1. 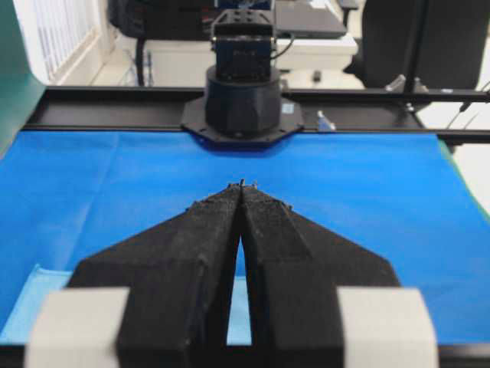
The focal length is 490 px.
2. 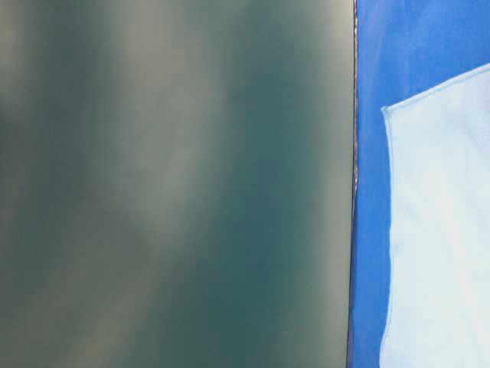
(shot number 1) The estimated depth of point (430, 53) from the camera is 4.3 ft.
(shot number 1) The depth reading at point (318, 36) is 3.8 ft.
